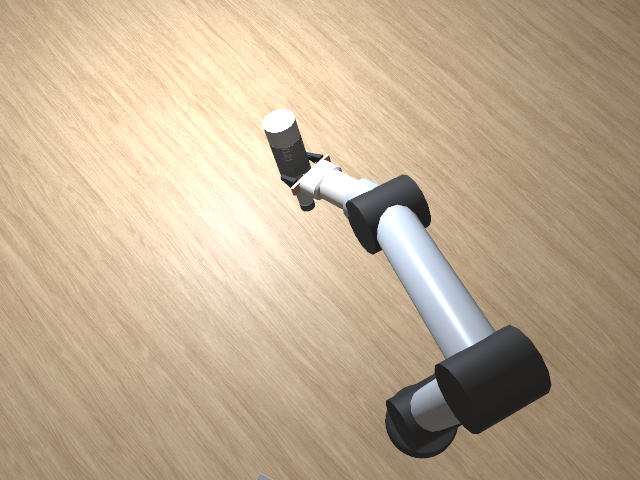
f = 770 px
The z-distance from the camera to the point at column 41, row 135 is 5.7 ft.
Looking through the camera, the bottle located at column 288, row 149 is about 4.6 ft away.
Measured from the camera, the point at column 511, row 21 sits behind the point at column 443, row 233 by 0.8 ft.
How much farther the point at column 410, row 108 is than the point at column 399, row 449 from the camera: 1.1 ft.
The point at column 317, row 168 lies at roughly 4.7 ft from the camera.
The camera is separated from the point at column 425, row 429 by 4.4 ft.
